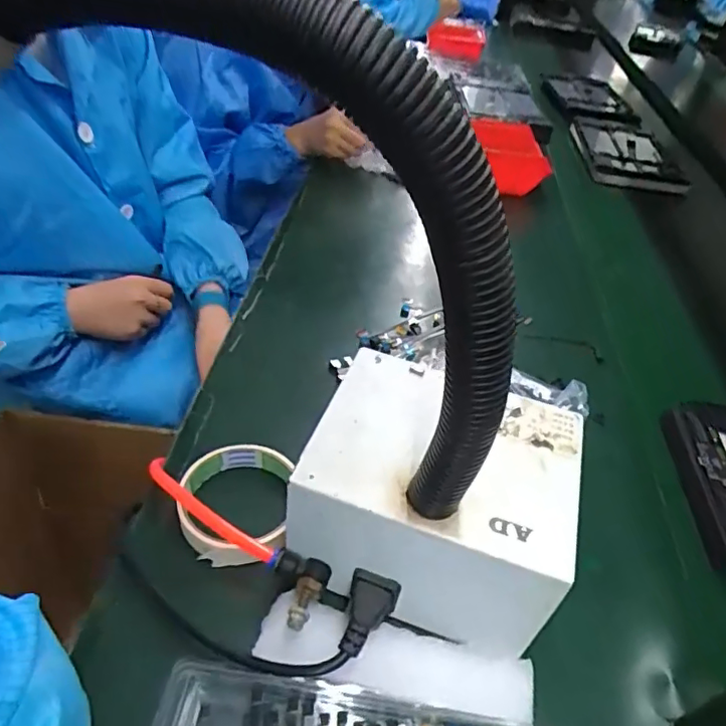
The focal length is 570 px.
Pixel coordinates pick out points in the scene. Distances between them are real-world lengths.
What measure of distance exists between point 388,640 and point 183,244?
21.24 inches

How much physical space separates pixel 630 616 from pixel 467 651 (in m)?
0.112

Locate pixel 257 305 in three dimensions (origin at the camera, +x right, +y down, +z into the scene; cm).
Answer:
(-10.7, -5.9, 57.7)

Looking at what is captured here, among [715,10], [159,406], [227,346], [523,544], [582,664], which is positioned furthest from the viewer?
[715,10]

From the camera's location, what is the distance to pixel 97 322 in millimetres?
623

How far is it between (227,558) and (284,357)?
245 mm

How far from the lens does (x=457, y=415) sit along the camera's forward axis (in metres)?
0.242

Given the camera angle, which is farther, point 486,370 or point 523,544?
point 523,544

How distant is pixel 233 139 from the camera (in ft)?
2.834

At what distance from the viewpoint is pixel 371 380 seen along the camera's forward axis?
0.374 metres

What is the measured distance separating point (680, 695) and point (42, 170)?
66.6 centimetres

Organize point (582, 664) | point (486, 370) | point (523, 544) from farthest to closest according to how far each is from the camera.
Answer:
point (582, 664) > point (523, 544) > point (486, 370)

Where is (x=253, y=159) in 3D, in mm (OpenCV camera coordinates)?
(-163, -304, 846)

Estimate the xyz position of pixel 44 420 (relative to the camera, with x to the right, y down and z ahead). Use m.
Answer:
(-0.366, 0.066, 0.652)

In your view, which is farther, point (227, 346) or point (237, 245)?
point (237, 245)

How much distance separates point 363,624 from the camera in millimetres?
317

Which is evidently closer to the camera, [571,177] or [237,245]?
[237,245]

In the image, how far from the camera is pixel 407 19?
111.4 centimetres

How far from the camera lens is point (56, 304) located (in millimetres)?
597

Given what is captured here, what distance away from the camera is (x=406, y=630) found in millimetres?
350

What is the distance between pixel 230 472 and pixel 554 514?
0.241m

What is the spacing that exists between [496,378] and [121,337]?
53.3cm

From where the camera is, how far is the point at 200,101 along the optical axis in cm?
82.5
